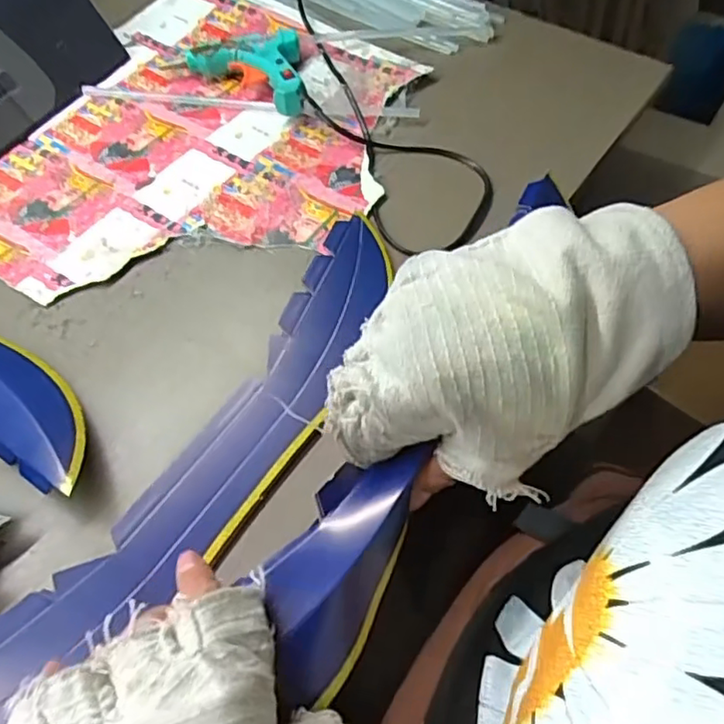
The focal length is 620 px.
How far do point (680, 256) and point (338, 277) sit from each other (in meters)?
0.230

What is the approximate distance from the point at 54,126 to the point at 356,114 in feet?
0.885

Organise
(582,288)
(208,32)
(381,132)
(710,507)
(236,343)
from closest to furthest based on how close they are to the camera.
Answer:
(710,507)
(582,288)
(236,343)
(381,132)
(208,32)

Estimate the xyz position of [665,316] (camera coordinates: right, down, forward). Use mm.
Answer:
(129, -19, 263)

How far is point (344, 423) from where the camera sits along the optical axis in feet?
0.885

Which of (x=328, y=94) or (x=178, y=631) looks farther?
(x=328, y=94)

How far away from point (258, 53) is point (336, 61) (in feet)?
0.243

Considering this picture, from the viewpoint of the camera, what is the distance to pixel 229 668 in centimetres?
21.3

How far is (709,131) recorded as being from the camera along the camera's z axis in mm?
1059

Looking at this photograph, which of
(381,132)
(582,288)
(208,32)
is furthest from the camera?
(208,32)

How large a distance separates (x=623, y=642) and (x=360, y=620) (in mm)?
109

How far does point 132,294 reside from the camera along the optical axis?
0.446 meters

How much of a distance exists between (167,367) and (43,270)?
13.6cm

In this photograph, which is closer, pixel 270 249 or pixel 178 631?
pixel 178 631

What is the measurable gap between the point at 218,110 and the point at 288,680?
0.480 m

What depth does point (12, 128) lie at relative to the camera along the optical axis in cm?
53.4

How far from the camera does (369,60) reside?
587mm

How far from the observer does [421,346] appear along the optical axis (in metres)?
0.258

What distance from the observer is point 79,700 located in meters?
0.208

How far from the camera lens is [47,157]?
52.8 centimetres

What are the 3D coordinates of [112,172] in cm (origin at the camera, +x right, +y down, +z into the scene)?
(-20.8, -15.8, 51.3)

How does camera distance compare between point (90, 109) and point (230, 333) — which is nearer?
point (230, 333)

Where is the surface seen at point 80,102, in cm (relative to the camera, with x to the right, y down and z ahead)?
(-26.0, -23.9, 56.9)
